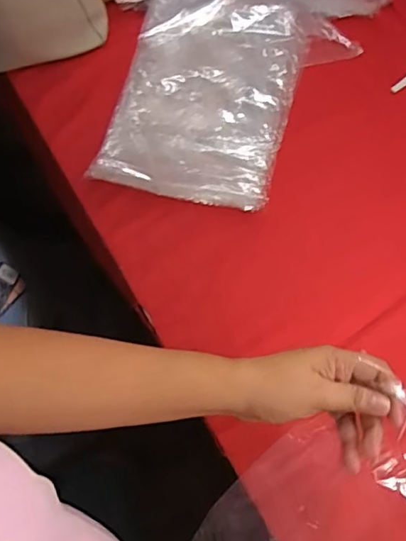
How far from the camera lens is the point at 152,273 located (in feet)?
2.206

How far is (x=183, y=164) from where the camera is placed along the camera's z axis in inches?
27.80

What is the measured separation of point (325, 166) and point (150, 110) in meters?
0.272

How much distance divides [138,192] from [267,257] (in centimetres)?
19.2

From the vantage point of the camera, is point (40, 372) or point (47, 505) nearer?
point (47, 505)

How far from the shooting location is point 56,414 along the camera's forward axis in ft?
1.345

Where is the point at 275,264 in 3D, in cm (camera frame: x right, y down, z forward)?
(9.9, -0.8, 64.8)

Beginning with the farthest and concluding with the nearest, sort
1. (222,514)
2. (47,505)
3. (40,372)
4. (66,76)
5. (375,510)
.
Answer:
1. (66,76)
2. (222,514)
3. (375,510)
4. (40,372)
5. (47,505)

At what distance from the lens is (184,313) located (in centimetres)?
65.4

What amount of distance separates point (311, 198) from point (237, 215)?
0.103m

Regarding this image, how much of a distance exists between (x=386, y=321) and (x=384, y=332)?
0.016m

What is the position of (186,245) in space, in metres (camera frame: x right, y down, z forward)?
(-0.016, -0.032, 0.671)

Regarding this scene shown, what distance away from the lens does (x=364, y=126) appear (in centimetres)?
73.1

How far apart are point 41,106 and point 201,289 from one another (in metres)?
0.392

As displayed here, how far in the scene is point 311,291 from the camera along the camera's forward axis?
632mm

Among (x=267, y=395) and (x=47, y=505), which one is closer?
(x=47, y=505)

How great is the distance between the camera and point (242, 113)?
0.754 meters

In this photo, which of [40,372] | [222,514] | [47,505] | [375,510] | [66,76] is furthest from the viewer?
[66,76]

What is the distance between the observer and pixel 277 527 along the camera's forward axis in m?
0.479

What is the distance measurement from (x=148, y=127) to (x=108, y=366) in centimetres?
43.5

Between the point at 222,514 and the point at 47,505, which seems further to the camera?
the point at 222,514

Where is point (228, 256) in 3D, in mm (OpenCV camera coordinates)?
(40, -18, 659)

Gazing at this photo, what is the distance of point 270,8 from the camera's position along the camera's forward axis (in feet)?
2.682
